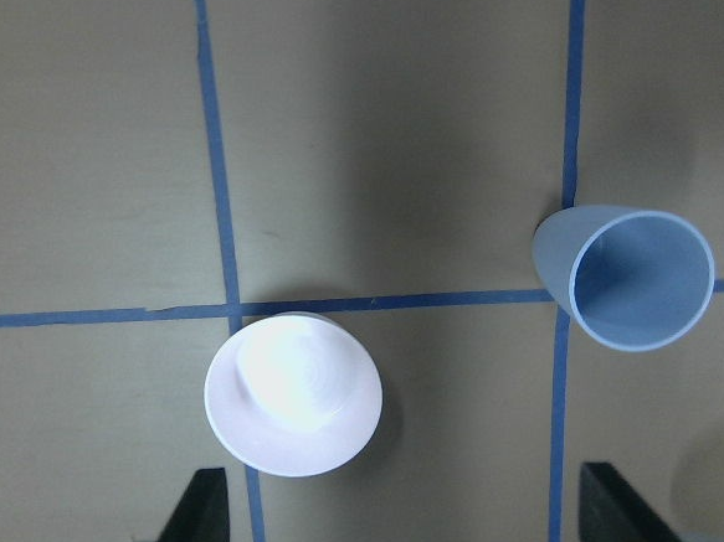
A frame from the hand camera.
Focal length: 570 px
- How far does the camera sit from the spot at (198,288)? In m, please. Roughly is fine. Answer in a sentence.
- It's roughly 0.41 m from the lens.
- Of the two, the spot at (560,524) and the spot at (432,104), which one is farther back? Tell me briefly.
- The spot at (560,524), I'd say.
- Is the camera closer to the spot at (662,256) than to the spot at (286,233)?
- yes
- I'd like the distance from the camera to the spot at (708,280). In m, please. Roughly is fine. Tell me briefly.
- Estimated at 0.31 m.
